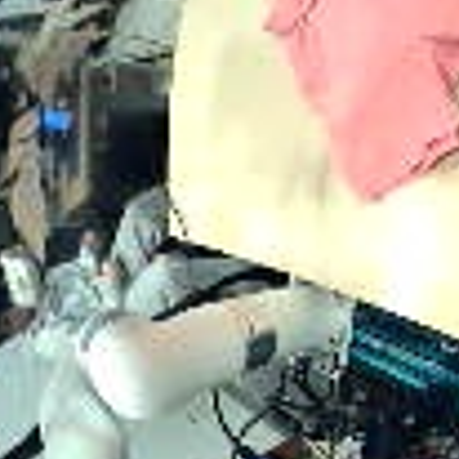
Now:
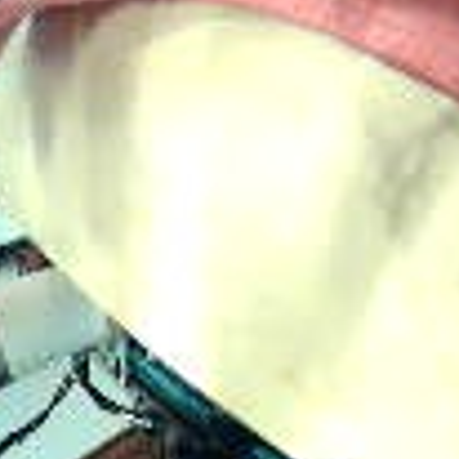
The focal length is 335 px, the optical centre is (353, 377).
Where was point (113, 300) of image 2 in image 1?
[384, 291]
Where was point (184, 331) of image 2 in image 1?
[457, 299]
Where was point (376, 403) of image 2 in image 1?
out of view
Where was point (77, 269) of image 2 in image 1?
[340, 276]
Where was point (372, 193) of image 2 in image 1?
out of view
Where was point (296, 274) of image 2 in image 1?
out of view
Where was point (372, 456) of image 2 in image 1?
out of view
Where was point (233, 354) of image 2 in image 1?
out of view
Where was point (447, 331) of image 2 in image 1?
out of view
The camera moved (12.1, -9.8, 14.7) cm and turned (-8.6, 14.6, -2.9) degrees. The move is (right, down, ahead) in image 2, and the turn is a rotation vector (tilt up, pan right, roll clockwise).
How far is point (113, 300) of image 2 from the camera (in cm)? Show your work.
In image 1: (384, 291)
Lens distortion: too large to triangulate
Depth: about 20.7 cm
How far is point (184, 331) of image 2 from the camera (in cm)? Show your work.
In image 1: (457, 299)
Lens distortion: too large to triangulate
Depth: about 17.7 cm
